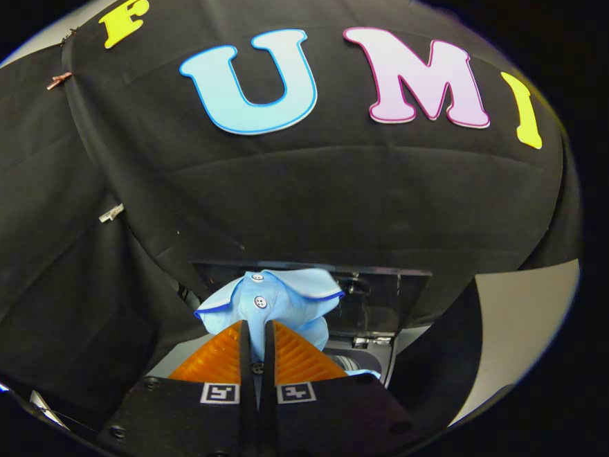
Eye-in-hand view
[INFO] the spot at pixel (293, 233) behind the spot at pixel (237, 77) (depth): 28.2 cm.
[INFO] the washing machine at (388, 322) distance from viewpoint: 34.4 cm.
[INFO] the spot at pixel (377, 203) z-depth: 59.4 cm.
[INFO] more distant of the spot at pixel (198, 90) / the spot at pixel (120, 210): The spot at pixel (120, 210).
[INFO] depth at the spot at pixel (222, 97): 43.6 cm.
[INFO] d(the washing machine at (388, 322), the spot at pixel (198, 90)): 70.6 cm.
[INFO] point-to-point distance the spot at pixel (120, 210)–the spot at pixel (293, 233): 61.7 cm.
